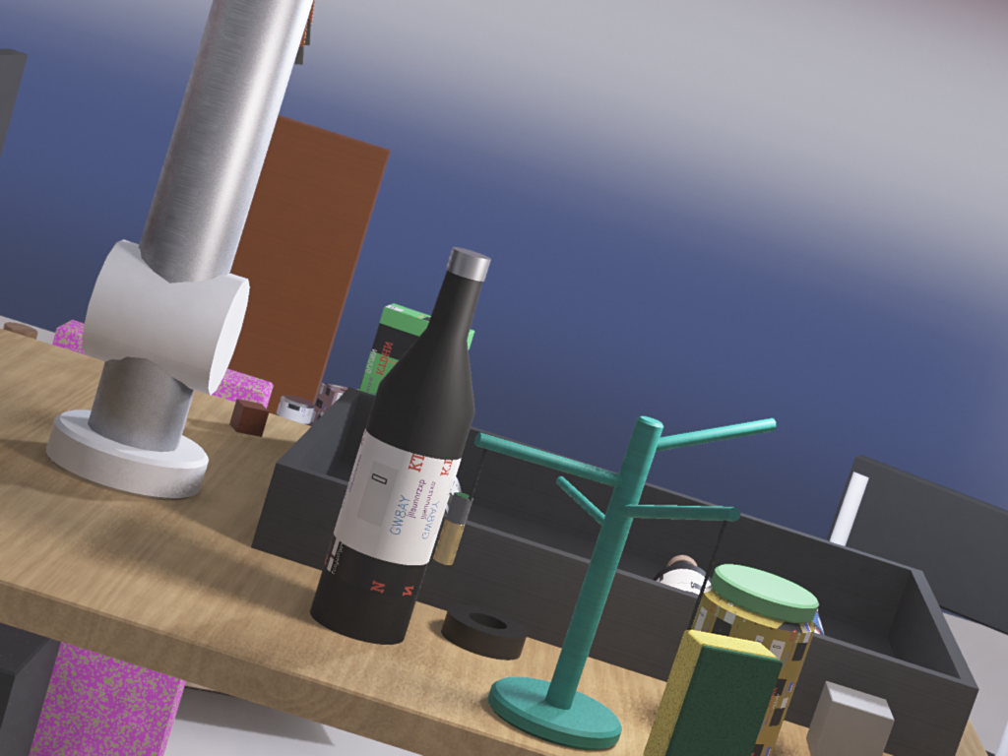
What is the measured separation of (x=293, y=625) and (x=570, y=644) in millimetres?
212

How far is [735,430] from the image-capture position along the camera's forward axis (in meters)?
1.540

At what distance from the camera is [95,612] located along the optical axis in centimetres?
149.0

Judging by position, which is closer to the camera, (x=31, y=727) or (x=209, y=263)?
(x=209, y=263)

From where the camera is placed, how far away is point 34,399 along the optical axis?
2014 millimetres

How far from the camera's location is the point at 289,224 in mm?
5188

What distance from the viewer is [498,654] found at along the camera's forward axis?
5.456 ft

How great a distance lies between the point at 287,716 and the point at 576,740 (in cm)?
259.7

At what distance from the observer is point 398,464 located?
62.24 inches

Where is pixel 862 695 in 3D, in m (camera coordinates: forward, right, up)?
(1.692, 0.285, -0.252)

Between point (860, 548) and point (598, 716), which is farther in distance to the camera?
point (860, 548)

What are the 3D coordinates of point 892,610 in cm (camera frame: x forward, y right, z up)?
(211.3, 38.5, -23.1)

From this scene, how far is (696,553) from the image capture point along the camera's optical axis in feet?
6.957

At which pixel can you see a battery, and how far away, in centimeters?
[453,529], 148.9 centimeters

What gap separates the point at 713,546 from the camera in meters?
2.118

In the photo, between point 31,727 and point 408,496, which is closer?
point 408,496

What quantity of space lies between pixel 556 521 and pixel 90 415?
513 millimetres

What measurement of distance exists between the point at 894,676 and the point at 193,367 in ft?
2.077
